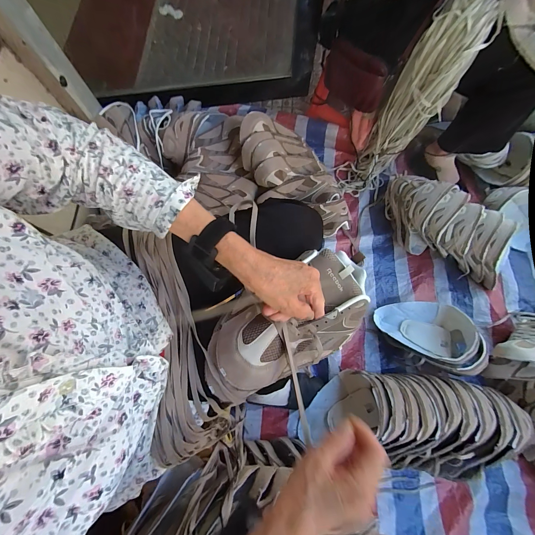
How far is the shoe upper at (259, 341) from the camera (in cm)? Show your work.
Edges: (210, 392), (362, 269)
Physical size: about 28.4 cm
Size in pixels = sqrt((362 - 210)^2 + (392 - 269)^2) = 196 px
Focal length: about 260 px
Distance = focal length * physical size / size in pixels = 260 * 28.4 / 196 = 37.7 cm
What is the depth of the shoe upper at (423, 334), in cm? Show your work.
Edges: (374, 310), (488, 363)
Physical size: about 36.1 cm
Size in pixels = sqrt((488 - 374)^2 + (363 - 310)^2) = 126 px
Distance = focal length * physical size / size in pixels = 260 * 36.1 / 126 = 74.5 cm
